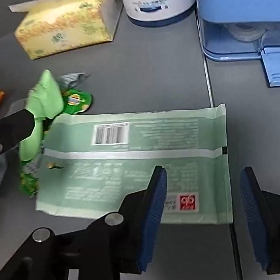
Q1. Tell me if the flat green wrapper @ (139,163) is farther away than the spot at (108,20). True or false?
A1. false

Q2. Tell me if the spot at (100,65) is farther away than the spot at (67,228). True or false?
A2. true

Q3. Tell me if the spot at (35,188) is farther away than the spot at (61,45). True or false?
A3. false

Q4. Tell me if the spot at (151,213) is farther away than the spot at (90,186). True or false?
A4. false

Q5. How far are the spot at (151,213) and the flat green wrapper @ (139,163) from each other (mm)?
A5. about 85mm

